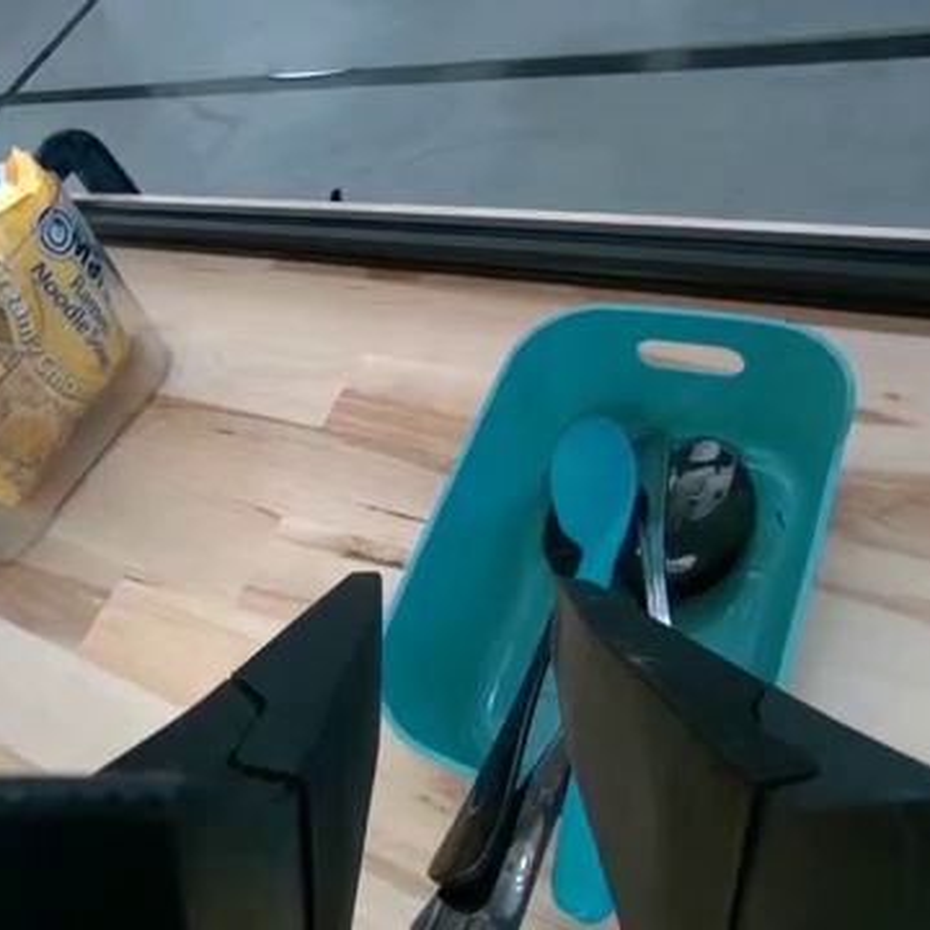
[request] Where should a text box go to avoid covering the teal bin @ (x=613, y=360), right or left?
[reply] left
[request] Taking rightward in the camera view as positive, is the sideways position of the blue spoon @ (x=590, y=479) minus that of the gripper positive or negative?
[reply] positive
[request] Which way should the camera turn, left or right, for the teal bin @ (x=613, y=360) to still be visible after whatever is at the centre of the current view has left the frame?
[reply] right
